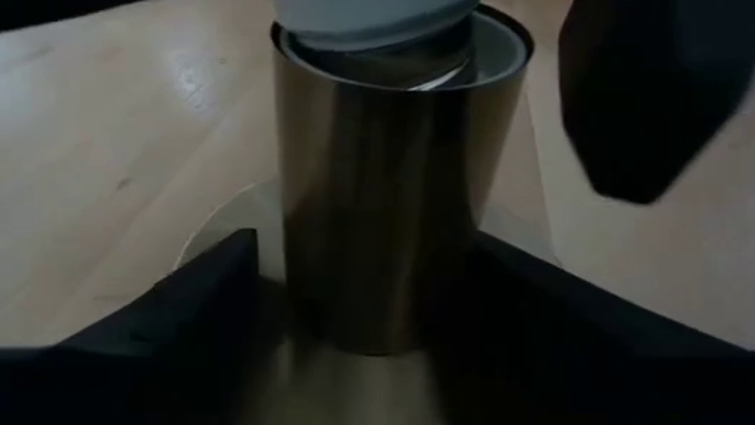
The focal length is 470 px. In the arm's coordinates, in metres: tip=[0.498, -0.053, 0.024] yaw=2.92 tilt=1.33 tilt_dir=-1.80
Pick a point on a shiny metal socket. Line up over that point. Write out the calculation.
Shiny metal socket: pixel (398, 180)
Spot straight below the gripper: (349, 314)
Offset right in the image ≈ 0.003 m
Offset up in the image ≈ -0.020 m, after correcting for the viewing angle (in raw pixels, the point is above the landing spot)
Image right, in the arm's axes = (cos(yaw), sin(yaw)) = (cos(2.92), sin(2.92)) = (-0.976, 0.220)
Image up, in the arm's axes = (-sin(yaw), cos(yaw)) = (-0.220, -0.976)
Move = offset right × image right + offset up × image up = 0.003 × (-0.976, 0.220) + (-0.020) × (-0.220, -0.976) = (0.001, 0.020) m
New position = tip + move = (0.498, -0.053) + (0.001, 0.020) = (0.499, -0.033) m
Length of the move = √(0.001² + 0.020²) = 0.02002 m
Lined up to begin with (within 0.02 m)? 0.02002 ≥ 0.02, so no
